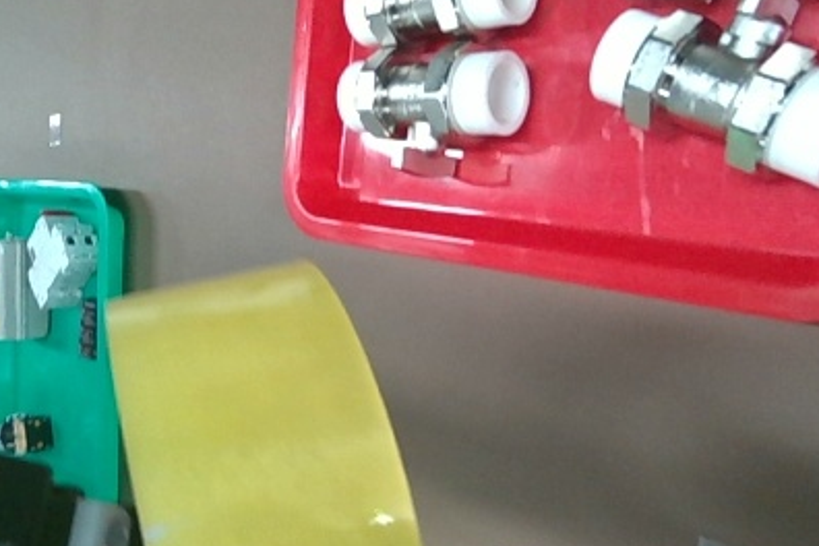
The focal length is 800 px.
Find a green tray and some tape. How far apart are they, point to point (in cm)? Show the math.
Green tray: at (44, 375), depth ≈ 81.9 cm
Tape: at (274, 499), depth ≈ 16.5 cm
Offset in the image plane ≈ 27.6 cm
Depth offset = 81.9 − 16.5 = 65.4 cm
Distance = √(offset in the image plane² + depth offset²) = √(27.6² + 65.4²) = 71.0 cm
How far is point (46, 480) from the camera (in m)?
0.262
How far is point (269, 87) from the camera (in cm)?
56.2
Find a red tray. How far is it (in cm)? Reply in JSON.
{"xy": [613, 205], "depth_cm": 38.3}
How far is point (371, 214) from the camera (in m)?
0.479
